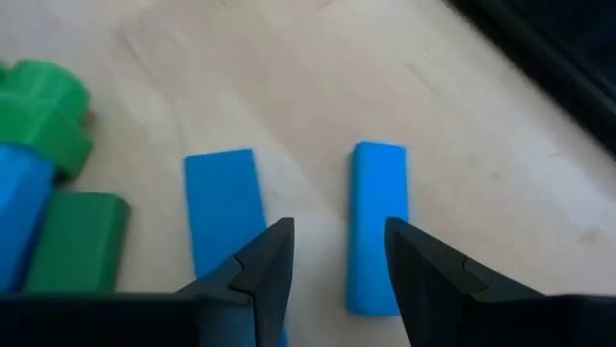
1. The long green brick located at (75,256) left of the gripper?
yes
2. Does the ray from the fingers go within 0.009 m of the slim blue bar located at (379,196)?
no
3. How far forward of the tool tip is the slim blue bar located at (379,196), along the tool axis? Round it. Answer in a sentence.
Along where the gripper points, the separation between its tips and the slim blue bar located at (379,196) is 3 cm.
